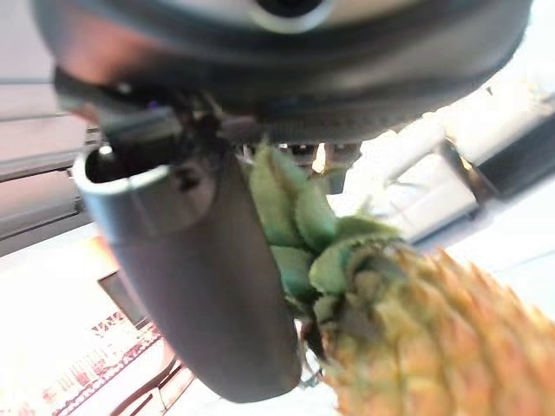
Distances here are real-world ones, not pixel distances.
Please determine how far apart the spot at (435, 374) and the spot at (371, 299) are. Use a full sentence.
distance from the spot at (435, 374) to the spot at (371, 299) is roughly 24 millimetres
Estimate how far the spot at (469, 360) lies from the spot at (398, 298) in the physical scene. Use a full sentence.
Measured in 3D, the distance from the spot at (398, 298) to the spot at (469, 360) is 21 millimetres.
Give me the depth of the spot at (398, 298). Use a full sentence.
The spot at (398, 298) sits 75 millimetres from the camera.
What's the distance to the spot at (495, 283) from the camera position? Use a full sentence.
The spot at (495, 283) is at a depth of 84 millimetres.
how far apart the spot at (495, 283) and the spot at (300, 134)
Use a full sentence.
Measured point to point, the spot at (495, 283) and the spot at (300, 134) are 81 millimetres apart.
How far does the camera sit from the spot at (300, 134)? Use a full sentence.
Along the camera's viewing axis, the spot at (300, 134) is 62 millimetres out.
What's the camera depth reading for the spot at (382, 368)? Use a full sentence.
From the viewpoint of this photo, the spot at (382, 368) is 73 millimetres away.
